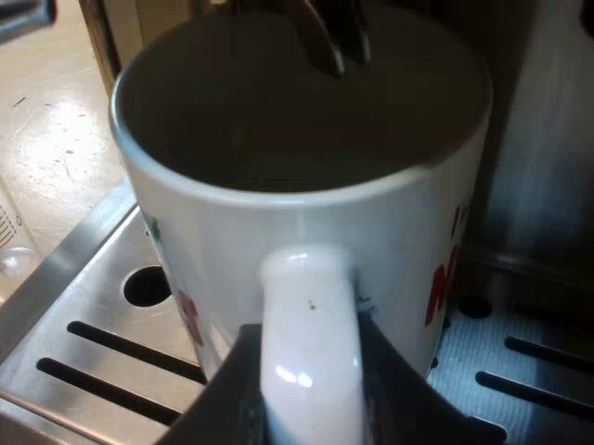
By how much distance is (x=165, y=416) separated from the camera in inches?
6.89

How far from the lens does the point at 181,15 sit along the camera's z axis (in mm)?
173

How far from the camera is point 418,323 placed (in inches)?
5.61

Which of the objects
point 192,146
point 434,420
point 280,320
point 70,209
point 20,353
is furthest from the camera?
point 70,209

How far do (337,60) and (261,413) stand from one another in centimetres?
7.0

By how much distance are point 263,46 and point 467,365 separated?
0.116m

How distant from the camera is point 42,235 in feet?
0.998

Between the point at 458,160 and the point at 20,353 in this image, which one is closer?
the point at 458,160

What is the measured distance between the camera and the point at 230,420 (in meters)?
0.075

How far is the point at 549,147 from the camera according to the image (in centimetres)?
16.2

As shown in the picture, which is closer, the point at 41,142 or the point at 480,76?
the point at 480,76

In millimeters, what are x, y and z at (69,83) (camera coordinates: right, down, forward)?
(-169, -107, 409)

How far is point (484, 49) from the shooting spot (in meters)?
0.146

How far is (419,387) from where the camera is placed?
0.082 meters

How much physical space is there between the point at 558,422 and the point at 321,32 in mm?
132

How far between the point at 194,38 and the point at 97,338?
0.109m

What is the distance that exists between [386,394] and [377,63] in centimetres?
9.6

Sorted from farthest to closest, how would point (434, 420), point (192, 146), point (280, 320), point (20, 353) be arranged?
point (20, 353) → point (192, 146) → point (280, 320) → point (434, 420)

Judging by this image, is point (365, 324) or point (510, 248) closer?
point (365, 324)

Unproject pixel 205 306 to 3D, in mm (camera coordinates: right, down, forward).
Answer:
(-23, 17, 128)

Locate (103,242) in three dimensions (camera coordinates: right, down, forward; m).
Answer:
(-0.081, 0.004, 0.227)

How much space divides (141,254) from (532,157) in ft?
0.471

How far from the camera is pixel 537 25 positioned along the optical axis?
137 millimetres
